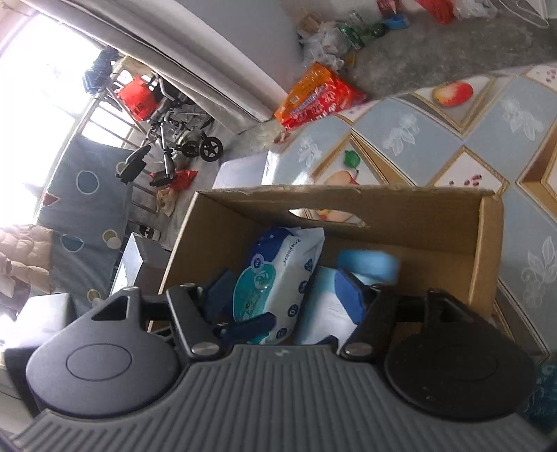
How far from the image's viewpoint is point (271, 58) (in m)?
1.428

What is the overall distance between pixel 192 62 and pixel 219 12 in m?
0.371

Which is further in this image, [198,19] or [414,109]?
[198,19]

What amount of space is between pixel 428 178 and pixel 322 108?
45.36 inches

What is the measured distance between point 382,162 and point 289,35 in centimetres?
163.0

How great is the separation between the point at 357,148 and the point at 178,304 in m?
0.355

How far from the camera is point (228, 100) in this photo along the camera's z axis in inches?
63.69

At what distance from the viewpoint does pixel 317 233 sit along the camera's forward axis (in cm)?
24.3

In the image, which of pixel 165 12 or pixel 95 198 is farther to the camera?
pixel 95 198

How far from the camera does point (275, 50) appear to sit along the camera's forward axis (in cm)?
143.4

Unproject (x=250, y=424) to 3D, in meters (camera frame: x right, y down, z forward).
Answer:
(-0.006, 0.040, 0.037)

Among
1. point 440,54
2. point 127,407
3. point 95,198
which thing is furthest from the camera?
point 95,198

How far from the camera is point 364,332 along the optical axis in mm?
64

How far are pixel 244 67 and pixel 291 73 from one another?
0.320 metres

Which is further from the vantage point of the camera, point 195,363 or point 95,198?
point 95,198

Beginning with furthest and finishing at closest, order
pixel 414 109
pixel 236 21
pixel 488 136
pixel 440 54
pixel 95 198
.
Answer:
pixel 95 198
pixel 236 21
pixel 440 54
pixel 414 109
pixel 488 136

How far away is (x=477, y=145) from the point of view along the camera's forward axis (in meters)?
0.245

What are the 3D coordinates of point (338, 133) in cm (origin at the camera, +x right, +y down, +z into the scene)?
(9.1, -13.7, 41.5)

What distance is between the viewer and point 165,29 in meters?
1.170

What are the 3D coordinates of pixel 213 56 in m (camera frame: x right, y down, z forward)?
(-0.448, -1.002, 1.377)

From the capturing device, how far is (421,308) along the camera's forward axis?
0.075 metres

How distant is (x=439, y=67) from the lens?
84.9 centimetres

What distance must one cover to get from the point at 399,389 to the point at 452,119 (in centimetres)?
34.8
